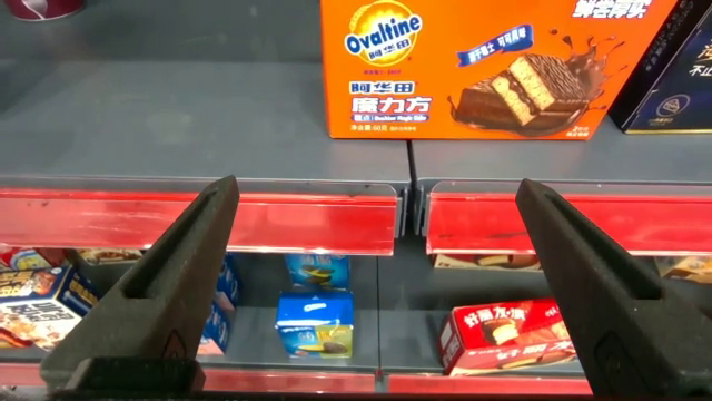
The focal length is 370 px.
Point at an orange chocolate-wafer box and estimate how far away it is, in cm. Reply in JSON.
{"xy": [467, 67], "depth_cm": 20.0}
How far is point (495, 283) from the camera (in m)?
0.615
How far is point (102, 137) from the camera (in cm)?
25.1
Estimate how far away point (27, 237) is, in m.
0.235
